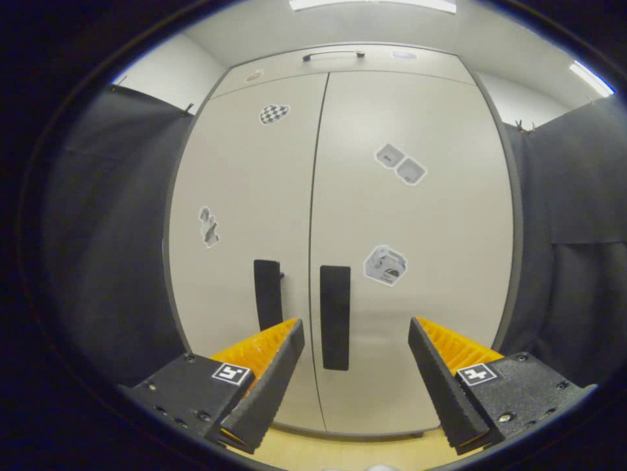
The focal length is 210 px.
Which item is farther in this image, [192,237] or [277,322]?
[192,237]

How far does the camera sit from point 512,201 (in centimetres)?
16.9

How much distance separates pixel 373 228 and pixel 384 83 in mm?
257

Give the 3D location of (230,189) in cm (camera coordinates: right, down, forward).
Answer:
(-11.7, -7.1, 26.8)

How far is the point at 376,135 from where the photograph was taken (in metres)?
0.224

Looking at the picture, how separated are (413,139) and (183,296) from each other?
1.393ft

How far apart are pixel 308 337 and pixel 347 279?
11.7 cm

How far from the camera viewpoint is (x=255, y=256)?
0.838ft

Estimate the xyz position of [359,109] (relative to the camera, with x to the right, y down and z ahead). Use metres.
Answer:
(0.052, -0.194, 0.231)

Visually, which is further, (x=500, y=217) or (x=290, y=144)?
(x=290, y=144)

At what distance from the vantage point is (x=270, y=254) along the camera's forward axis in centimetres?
25.1

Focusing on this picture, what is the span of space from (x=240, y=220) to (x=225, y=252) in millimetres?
54

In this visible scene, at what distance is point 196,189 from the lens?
279 millimetres

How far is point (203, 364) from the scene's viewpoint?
2.85 inches

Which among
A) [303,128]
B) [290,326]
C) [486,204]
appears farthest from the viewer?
[303,128]

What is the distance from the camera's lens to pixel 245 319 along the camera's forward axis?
0.260 m

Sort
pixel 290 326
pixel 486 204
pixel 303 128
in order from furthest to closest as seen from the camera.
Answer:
pixel 303 128, pixel 486 204, pixel 290 326

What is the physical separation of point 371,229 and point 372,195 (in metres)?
0.042

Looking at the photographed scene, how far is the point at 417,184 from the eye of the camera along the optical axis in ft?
0.680

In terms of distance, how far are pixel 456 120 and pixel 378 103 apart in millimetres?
113

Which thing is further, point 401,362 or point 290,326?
point 401,362

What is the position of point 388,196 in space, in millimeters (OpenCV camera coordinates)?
(82, -50, 216)

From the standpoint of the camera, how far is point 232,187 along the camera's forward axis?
26.7 centimetres
